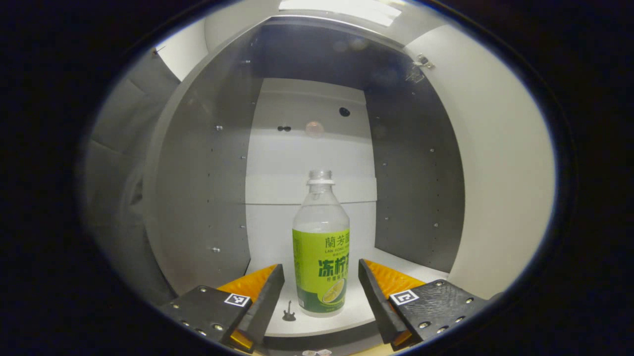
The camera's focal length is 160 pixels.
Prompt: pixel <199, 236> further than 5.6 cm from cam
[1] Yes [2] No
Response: 1

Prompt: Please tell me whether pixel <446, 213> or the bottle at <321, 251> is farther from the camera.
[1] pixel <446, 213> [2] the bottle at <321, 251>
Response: 1

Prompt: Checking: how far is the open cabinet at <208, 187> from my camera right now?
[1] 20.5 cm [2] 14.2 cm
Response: 2

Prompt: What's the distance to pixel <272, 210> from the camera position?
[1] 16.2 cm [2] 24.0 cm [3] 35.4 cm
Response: 3

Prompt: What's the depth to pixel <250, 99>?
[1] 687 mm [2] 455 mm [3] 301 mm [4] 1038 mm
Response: 3

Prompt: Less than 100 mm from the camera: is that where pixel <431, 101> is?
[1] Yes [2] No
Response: 2

